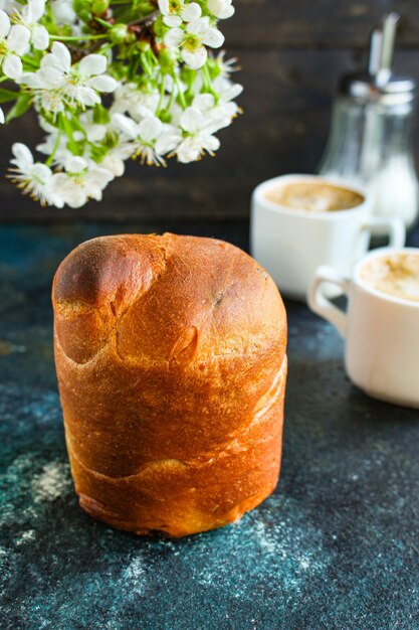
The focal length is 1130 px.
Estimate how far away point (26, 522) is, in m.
0.457
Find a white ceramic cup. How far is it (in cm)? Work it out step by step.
Pixel: (312, 235)
Edge pixels: (250, 240), (403, 231)
Size in the image = √((403 − 250)² + (240 − 231)²) = 153 px
Actual size ≈ 8.4 cm
Distance = focal length × actual size / size in the image = 1130 × 8.4 / 153 = 62.0 cm
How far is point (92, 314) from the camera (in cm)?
42.1
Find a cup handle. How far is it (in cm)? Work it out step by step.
Pixel: (324, 301)
Edge pixels: (322, 266), (344, 338)
Size in the image = √((344 − 322)² + (338 − 266)²) = 75 px
Actual size ≈ 3.8 cm
Distance = focal length × actual size / size in the image = 1130 × 3.8 / 75 = 57.3 cm
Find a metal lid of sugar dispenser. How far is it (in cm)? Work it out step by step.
Pixel: (380, 70)
Edge pixels: (376, 100), (389, 13)
Size in the image = √((389 − 376)² + (100 − 13)²) = 88 px
Actual size ≈ 5.3 cm
Distance = focal length × actual size / size in the image = 1130 × 5.3 / 88 = 68.1 cm
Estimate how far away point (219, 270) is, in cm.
43.1
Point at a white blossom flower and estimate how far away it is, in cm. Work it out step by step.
Pixel: (68, 81)
Edge pixels: (20, 82), (114, 79)
Size in the image = √((114 − 20)² + (82 − 79)²) = 94 px
Actual size ≈ 3.5 cm
Distance = focal length × actual size / size in the image = 1130 × 3.5 / 94 = 42.1 cm
